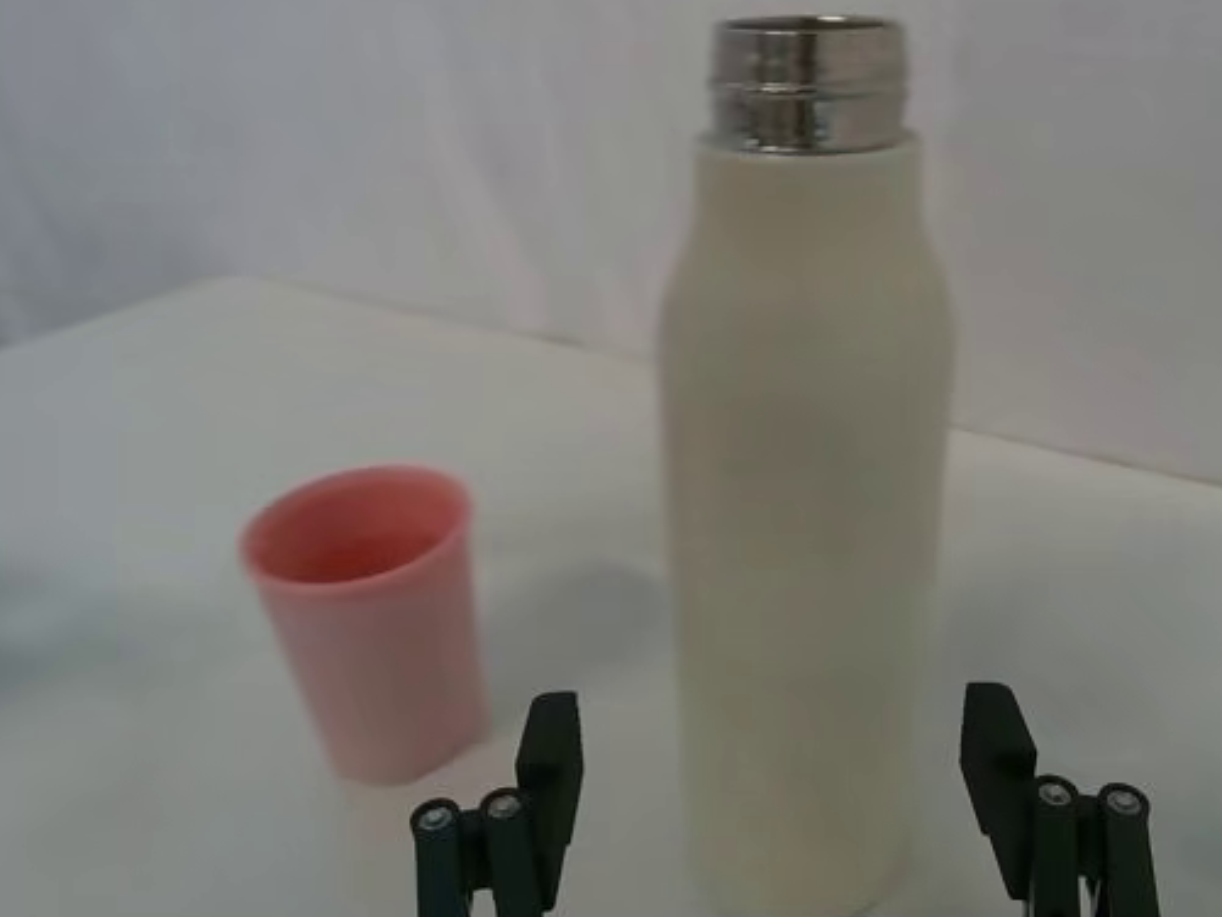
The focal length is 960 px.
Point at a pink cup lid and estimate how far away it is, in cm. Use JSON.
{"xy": [374, 620], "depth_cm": 27.0}
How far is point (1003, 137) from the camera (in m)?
0.435
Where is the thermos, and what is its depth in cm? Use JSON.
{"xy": [801, 542], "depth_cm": 19.6}
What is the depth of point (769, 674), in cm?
21.2
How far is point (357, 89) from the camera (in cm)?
61.6
